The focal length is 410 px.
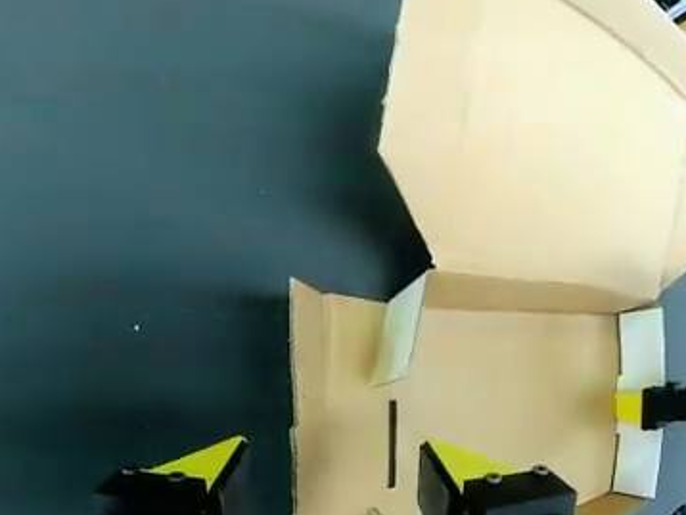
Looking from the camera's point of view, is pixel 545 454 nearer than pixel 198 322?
No

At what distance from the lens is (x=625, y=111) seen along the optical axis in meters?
0.167

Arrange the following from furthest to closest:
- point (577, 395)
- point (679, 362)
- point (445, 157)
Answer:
point (679, 362) → point (577, 395) → point (445, 157)

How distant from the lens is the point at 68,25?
0.557ft

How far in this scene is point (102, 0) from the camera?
0.180 metres

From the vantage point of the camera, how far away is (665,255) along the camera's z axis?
19.9 cm

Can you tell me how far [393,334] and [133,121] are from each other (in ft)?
0.526

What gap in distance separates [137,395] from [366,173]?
0.495 feet

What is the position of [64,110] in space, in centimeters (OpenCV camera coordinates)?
(-14.0, -7.9, 16.1)

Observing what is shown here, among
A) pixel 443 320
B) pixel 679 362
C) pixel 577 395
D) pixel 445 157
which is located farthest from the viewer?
pixel 679 362

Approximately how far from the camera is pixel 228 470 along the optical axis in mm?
91

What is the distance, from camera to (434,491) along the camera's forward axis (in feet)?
0.303

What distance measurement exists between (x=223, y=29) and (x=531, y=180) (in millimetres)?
181

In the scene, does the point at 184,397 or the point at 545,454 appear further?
the point at 545,454

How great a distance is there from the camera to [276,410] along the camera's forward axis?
16.4 cm

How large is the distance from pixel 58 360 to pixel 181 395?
5.8cm

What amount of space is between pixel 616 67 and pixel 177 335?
25.2 cm

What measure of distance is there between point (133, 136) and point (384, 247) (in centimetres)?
13.4

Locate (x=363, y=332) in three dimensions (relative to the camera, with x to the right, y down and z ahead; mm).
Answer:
(9, 34, 182)

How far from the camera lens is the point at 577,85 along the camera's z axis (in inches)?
6.14

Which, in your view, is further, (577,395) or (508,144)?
(577,395)

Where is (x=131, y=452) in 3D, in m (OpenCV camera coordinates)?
(-0.090, 0.081, 0.139)

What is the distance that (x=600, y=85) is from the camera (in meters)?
0.160
